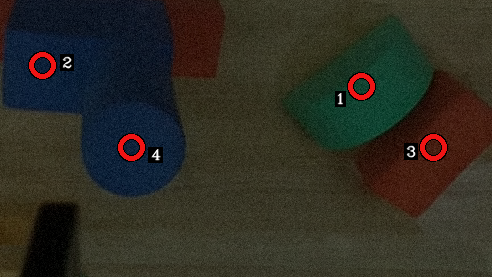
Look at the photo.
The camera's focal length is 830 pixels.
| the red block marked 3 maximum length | 0.078 meters |
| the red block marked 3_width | 0.044 meters |
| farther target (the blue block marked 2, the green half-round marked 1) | the green half-round |
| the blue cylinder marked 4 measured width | 0.034 meters |
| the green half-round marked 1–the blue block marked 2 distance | 0.182 meters |
